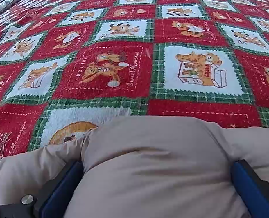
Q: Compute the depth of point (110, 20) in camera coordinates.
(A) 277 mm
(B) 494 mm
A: (A) 277 mm
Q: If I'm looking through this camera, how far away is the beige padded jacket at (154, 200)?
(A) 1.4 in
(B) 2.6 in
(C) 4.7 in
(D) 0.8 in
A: (B) 2.6 in
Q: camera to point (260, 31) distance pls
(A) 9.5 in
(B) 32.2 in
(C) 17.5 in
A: (A) 9.5 in
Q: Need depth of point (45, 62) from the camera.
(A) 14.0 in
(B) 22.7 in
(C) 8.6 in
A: (C) 8.6 in
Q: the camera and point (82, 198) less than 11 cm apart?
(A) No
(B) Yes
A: (B) Yes
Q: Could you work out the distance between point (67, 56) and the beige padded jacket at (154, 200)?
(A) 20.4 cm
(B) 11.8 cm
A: (A) 20.4 cm
